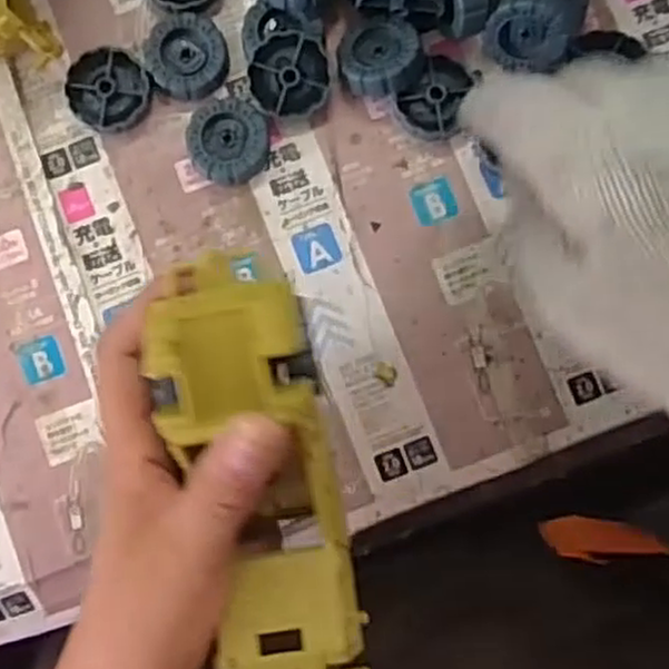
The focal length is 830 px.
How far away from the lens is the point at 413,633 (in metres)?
0.38

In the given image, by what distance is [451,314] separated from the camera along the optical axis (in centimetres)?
39.1

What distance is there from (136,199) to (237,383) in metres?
0.15

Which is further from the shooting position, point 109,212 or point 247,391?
point 109,212

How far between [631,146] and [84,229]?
24.5 centimetres

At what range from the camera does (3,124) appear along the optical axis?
0.39 metres

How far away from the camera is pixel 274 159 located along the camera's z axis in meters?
0.39

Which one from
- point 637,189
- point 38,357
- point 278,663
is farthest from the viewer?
point 38,357

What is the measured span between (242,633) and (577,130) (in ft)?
0.68

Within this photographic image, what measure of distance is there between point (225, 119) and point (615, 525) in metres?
0.27

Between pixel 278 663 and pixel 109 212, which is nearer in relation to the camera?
pixel 278 663

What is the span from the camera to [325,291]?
0.39m

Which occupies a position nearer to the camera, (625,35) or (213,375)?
(213,375)

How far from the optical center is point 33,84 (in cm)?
39.0

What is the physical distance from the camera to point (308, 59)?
37.4 cm

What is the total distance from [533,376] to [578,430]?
0.03 meters

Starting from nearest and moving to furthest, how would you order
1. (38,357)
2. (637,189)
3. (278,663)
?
(637,189)
(278,663)
(38,357)

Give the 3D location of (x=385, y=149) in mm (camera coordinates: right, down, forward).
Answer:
(24, -88, 393)

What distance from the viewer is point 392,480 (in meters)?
0.39

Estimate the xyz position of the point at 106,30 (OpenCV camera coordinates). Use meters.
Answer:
(-0.110, -0.146, 0.389)

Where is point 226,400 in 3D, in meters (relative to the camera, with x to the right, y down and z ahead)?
(-0.036, 0.022, 0.276)

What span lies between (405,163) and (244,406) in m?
0.17

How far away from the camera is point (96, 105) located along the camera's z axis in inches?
15.02
